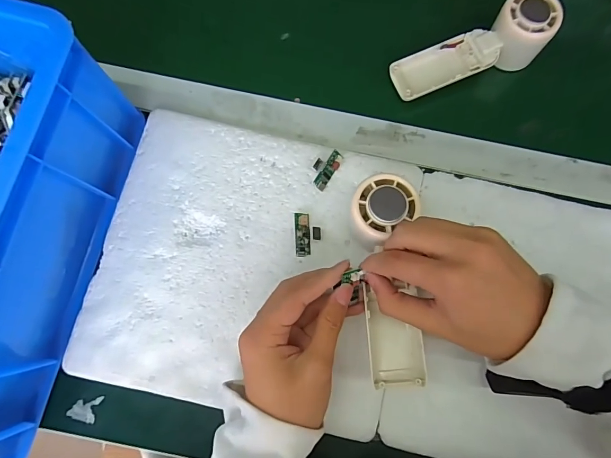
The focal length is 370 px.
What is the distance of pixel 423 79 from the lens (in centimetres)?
36.3

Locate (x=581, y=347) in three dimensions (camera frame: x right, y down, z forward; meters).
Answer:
(0.168, 0.072, 0.211)

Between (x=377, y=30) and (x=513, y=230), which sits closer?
(x=513, y=230)

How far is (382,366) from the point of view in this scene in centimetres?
28.9

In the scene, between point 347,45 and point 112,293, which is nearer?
point 112,293

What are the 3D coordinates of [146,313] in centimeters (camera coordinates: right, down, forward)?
(-13.7, 7.4, 33.2)

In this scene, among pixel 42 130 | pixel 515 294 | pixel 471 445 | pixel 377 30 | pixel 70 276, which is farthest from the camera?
pixel 377 30

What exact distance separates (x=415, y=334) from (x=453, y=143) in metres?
0.198

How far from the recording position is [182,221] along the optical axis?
349 millimetres

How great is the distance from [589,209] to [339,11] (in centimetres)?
36.7

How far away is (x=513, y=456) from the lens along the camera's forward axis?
298mm

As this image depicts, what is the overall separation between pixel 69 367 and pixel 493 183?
0.416 meters

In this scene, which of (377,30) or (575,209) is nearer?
(575,209)

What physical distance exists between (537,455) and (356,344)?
0.179 m

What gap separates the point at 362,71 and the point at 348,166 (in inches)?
8.22

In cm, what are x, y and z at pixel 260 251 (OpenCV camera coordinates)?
(-3.9, 2.0, 33.9)

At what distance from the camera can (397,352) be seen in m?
0.289

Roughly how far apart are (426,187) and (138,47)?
19.57 inches

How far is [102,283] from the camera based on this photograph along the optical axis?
1.120ft

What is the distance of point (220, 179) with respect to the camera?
35.4 centimetres

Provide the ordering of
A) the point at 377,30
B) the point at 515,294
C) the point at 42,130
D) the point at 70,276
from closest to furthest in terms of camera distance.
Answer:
the point at 515,294
the point at 42,130
the point at 70,276
the point at 377,30

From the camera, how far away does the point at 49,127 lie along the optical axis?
26.3 cm

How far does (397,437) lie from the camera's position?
1.001 ft
